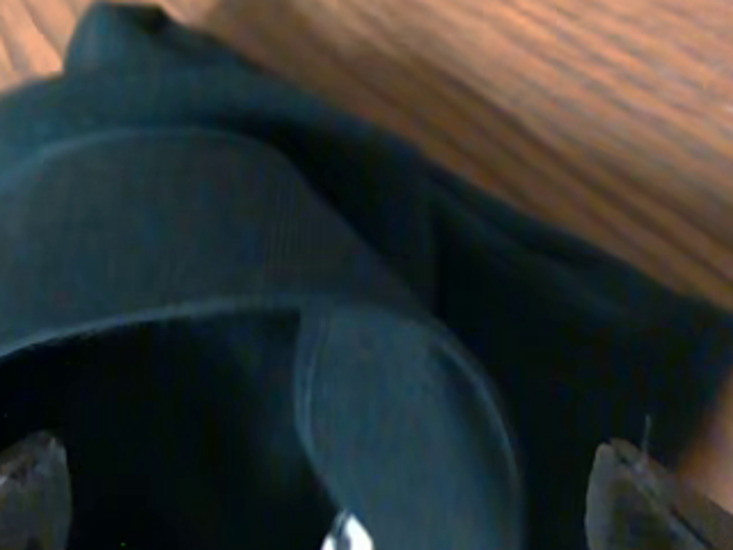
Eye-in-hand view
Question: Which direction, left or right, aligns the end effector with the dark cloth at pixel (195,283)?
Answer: left

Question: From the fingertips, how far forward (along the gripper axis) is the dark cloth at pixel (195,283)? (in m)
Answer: 0.04

